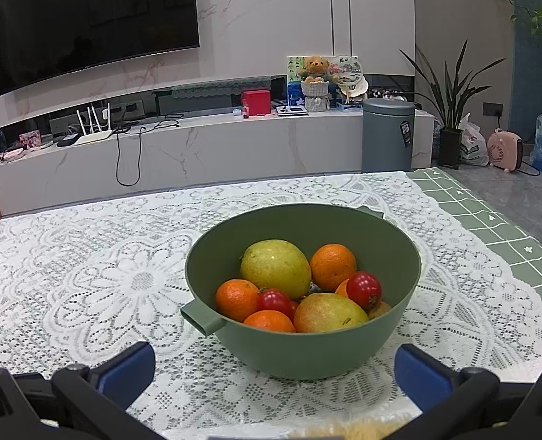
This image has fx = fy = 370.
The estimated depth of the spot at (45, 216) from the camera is 0.65 metres.
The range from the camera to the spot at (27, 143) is 1.89 metres.
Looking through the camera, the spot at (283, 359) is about 0.25 metres away.
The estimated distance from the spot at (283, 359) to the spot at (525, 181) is 2.18 metres.
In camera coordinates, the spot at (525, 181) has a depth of 1.81 metres.
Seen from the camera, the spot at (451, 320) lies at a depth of 0.33 metres.
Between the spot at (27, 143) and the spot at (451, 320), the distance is 2.35 metres.
